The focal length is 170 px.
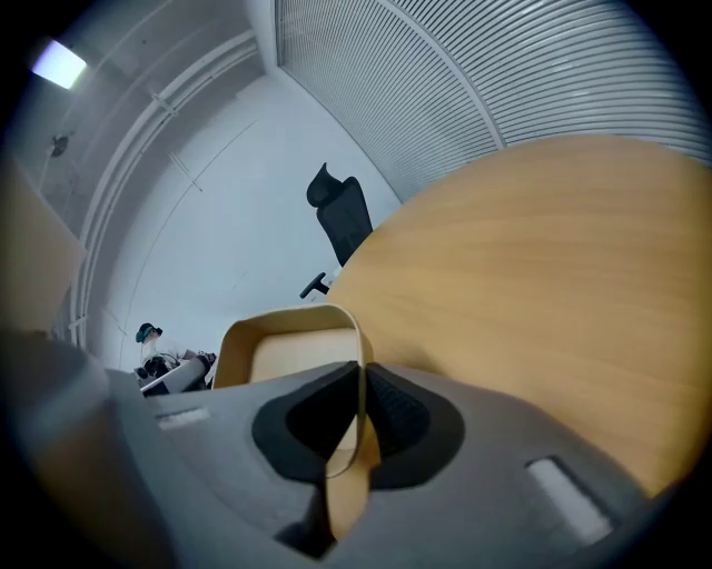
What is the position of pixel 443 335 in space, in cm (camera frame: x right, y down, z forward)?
(11.6, 7.2, 21.1)

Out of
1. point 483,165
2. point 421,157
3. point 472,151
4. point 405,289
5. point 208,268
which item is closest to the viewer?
point 405,289

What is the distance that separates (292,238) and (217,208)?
92.1 centimetres

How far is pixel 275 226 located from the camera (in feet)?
5.440

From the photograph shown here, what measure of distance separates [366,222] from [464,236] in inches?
28.43

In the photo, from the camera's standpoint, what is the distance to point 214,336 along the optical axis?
70.56 inches

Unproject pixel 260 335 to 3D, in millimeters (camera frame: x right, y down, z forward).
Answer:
(-115, 62, 178)

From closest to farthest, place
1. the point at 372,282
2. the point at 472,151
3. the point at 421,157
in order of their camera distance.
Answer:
the point at 372,282, the point at 472,151, the point at 421,157

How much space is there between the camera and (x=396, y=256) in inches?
17.57

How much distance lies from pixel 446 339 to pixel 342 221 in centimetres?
107.4

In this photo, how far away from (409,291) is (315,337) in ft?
0.698

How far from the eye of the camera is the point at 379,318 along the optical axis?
0.320m

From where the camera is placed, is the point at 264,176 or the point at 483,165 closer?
the point at 483,165

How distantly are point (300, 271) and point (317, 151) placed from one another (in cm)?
133.0

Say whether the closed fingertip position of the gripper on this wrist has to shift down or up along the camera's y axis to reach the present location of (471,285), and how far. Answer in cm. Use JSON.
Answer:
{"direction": "up", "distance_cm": 4.9}

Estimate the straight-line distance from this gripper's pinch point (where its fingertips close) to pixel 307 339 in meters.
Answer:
0.075

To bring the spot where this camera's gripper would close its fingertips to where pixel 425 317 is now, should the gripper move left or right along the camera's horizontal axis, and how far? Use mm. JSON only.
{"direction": "right", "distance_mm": 113}

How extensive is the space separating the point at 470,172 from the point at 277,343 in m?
0.803

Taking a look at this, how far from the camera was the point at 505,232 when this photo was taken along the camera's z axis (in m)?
0.240

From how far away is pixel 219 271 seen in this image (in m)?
1.625

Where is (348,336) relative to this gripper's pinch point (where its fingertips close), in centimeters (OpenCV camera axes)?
(-0.2, -0.2, 4.9)

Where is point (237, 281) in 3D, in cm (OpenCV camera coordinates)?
(-139.8, -0.7, 171.3)

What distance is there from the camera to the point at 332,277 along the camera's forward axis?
6.303ft

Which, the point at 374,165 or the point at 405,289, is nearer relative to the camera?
the point at 405,289

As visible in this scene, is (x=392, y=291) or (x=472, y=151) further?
(x=472, y=151)

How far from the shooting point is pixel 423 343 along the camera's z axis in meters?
0.222

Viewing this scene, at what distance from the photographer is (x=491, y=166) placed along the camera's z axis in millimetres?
440
